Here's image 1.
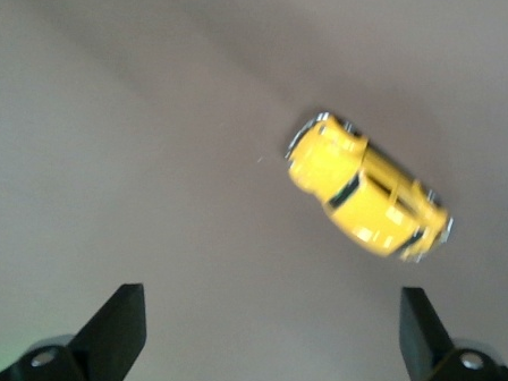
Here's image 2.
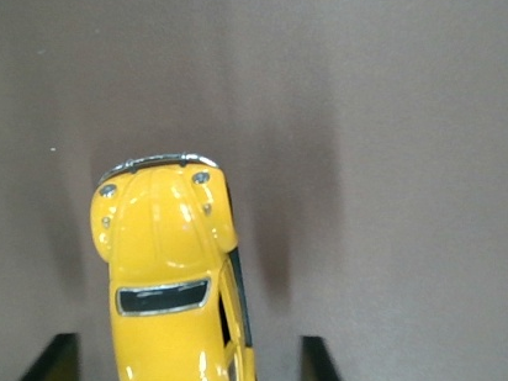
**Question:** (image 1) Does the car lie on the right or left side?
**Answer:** Right.

